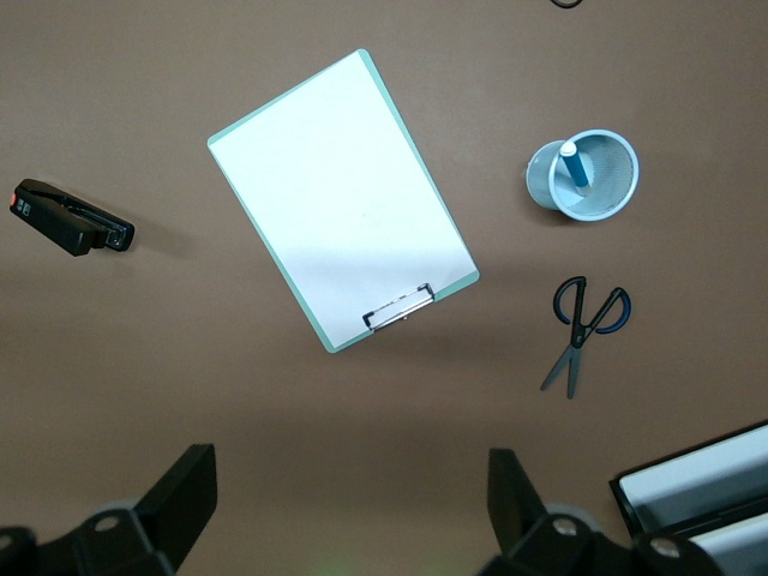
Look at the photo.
Please work out how wide the white clipboard is. (in m)
0.221 metres.
Give me the depth of the white clipboard. (in m)
0.564 metres.
